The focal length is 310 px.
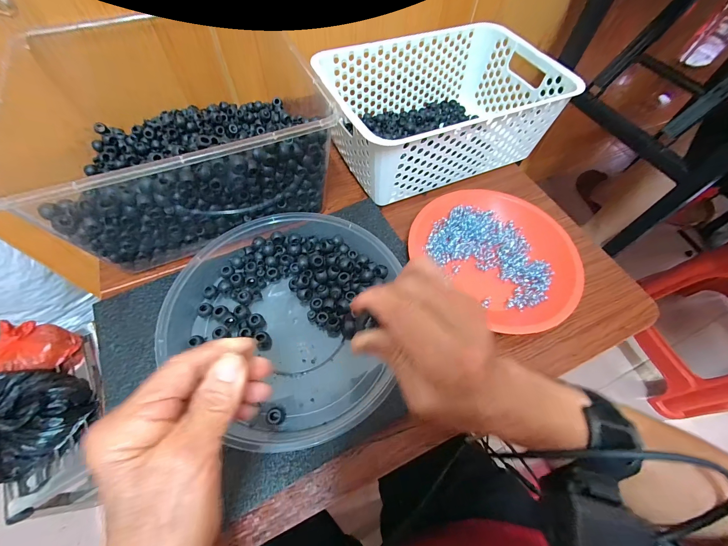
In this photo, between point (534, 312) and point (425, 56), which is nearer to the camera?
point (534, 312)

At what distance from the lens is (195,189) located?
293 millimetres

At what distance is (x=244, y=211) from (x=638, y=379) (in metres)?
1.047

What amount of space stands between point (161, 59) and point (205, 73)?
0.057 metres

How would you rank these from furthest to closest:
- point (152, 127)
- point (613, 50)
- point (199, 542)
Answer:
point (613, 50) → point (152, 127) → point (199, 542)

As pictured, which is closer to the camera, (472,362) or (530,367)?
(472,362)

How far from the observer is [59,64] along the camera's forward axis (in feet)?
1.275

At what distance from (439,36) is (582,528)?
0.570 m

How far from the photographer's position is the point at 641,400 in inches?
31.18

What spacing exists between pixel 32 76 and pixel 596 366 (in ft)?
4.036

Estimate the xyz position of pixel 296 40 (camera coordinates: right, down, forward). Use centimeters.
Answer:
(-10.5, -36.2, 47.9)

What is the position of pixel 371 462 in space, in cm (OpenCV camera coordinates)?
(0.6, 16.9, 27.3)

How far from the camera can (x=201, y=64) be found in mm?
457

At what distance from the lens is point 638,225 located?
24.10 inches

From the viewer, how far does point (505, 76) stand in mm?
479

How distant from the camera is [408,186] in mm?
405

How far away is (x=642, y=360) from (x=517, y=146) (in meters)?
0.817

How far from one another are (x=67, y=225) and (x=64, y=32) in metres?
0.287

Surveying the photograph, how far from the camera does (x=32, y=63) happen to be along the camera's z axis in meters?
0.372

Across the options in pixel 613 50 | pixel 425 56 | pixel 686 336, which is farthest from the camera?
pixel 686 336

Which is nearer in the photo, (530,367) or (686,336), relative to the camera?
(530,367)

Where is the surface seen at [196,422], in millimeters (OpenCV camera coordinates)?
(-85, 75, 155)

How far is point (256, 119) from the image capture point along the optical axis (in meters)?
0.452
